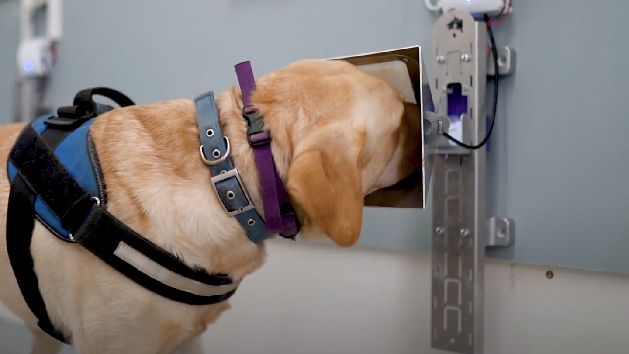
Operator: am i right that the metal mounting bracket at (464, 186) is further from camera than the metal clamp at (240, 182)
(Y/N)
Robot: Y
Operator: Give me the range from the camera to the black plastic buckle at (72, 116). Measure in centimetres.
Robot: Around 94.9 centimetres
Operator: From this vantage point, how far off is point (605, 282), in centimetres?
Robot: Around 101.2 centimetres
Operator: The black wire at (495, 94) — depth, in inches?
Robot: Around 41.2 inches
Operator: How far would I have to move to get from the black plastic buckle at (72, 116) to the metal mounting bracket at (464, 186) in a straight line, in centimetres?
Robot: Around 53.1 centimetres
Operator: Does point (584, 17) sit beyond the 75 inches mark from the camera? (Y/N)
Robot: N
